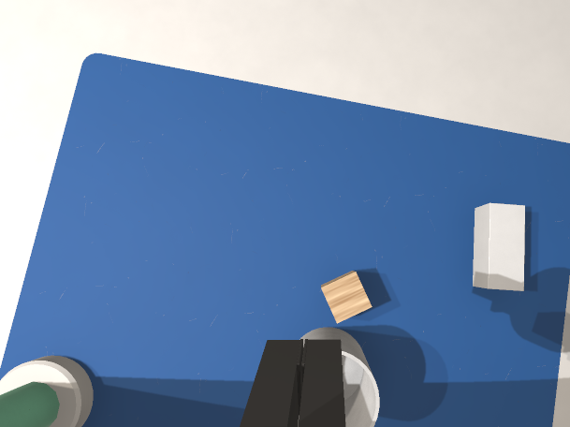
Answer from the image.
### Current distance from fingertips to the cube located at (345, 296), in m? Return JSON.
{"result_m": 0.204}

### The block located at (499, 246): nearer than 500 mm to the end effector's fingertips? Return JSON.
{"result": true}

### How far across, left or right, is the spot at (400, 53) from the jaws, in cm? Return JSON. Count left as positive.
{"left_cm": -9.5}

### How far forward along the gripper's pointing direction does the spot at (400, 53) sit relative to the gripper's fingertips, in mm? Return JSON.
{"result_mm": 327}

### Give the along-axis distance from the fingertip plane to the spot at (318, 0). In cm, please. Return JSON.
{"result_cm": 34.8}

